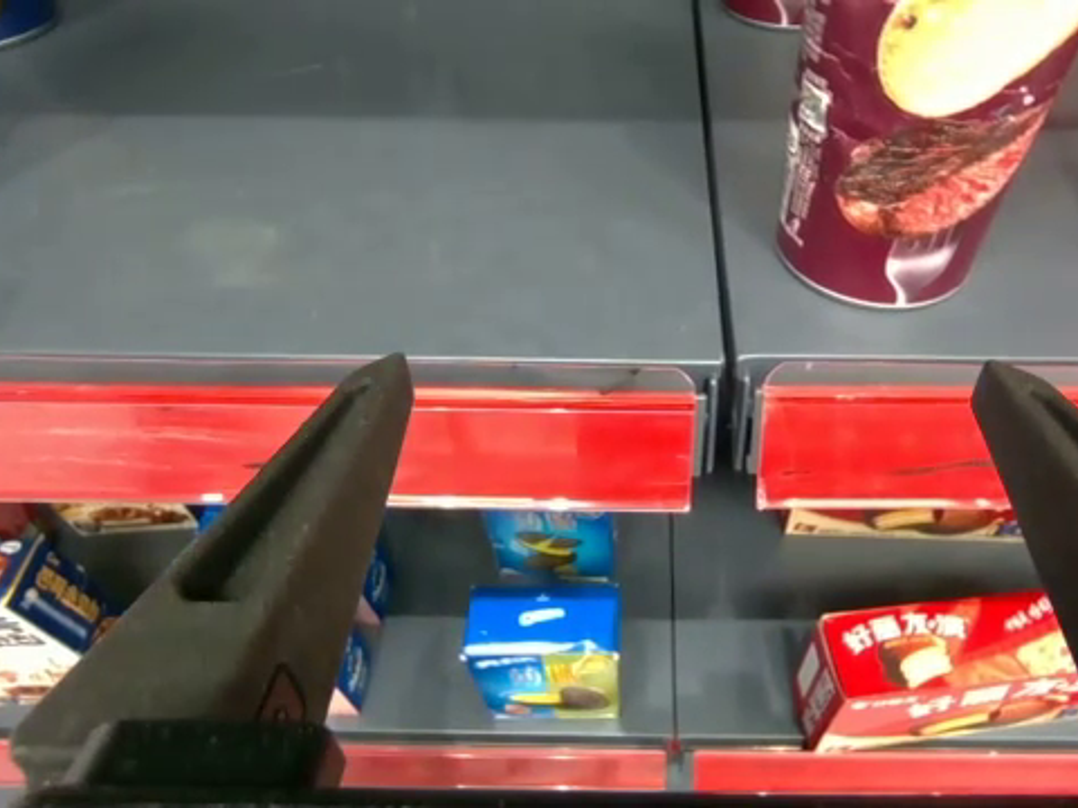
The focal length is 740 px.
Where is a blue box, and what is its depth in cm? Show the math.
Position in the image: (542, 631)
Opposite edges: (463, 650), (618, 650)
Size in the image = 618 - 463 = 155 px
Physical size ≈ 9.4 cm
Depth = focal length × physical size / size in the image = 740 × 9.4 / 155 = 44.9 cm
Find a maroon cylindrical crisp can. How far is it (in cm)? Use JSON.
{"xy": [930, 75], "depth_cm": 17.5}
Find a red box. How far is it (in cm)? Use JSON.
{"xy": [942, 669], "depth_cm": 45.6}
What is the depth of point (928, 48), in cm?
17.1
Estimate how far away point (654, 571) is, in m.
0.61
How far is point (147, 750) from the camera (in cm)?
6.1
